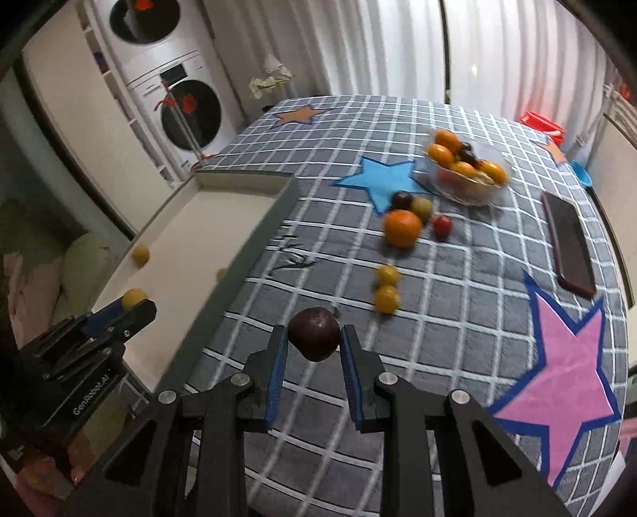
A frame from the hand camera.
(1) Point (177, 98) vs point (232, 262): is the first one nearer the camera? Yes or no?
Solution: No
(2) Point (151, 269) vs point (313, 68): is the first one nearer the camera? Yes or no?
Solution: Yes
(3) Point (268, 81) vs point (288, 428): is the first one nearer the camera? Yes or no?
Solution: No
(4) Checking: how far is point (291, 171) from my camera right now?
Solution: 35.1 cm
